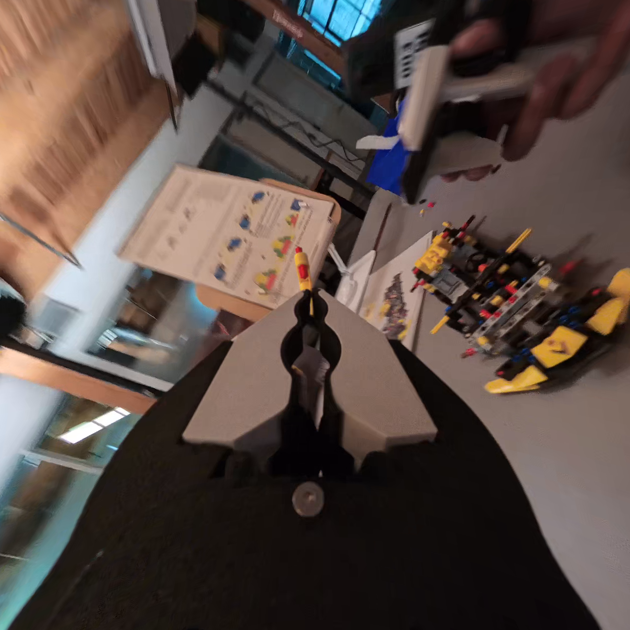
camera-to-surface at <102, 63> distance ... 8.6 feet
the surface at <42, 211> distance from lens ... 10.1 feet
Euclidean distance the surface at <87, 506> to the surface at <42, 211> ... 14.9 feet
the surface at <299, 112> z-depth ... 15.4 feet
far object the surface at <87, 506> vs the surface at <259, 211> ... the surface at <259, 211>
